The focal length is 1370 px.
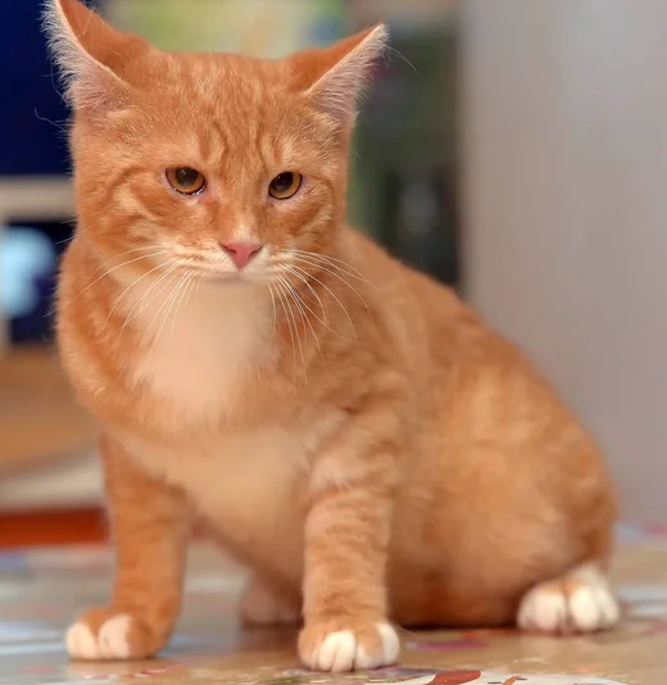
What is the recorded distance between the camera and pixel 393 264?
1688mm

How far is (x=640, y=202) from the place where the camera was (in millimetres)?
2652

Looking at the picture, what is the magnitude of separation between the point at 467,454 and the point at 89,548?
1043 millimetres

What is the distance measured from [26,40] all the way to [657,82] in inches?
76.6

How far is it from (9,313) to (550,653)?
8.82 ft

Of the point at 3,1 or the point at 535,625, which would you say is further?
the point at 3,1

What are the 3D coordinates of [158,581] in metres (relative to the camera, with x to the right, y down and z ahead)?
(-0.19, 0.26, 1.48)

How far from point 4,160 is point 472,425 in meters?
2.61

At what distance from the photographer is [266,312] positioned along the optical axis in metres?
1.40

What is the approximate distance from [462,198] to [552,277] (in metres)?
0.67

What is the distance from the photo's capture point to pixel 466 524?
1.56 m

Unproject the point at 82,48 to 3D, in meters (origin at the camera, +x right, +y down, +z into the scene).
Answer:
(-0.25, -0.29, 1.35)

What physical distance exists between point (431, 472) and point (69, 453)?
1.73m

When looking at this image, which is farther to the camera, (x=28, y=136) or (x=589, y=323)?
(x=28, y=136)

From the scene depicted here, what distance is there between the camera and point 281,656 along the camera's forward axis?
4.68 feet

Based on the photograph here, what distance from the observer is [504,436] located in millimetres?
1590

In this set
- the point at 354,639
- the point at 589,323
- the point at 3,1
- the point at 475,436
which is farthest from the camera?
the point at 3,1

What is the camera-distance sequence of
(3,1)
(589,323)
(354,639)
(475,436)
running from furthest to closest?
(3,1), (589,323), (475,436), (354,639)

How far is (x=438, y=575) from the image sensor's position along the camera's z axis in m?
1.57

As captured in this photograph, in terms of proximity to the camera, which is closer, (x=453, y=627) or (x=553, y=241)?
(x=453, y=627)

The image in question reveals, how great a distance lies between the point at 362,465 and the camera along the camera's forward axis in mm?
1416

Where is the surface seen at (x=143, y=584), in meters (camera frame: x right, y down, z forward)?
(-0.21, 0.26, 1.48)

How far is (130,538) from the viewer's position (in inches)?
58.1
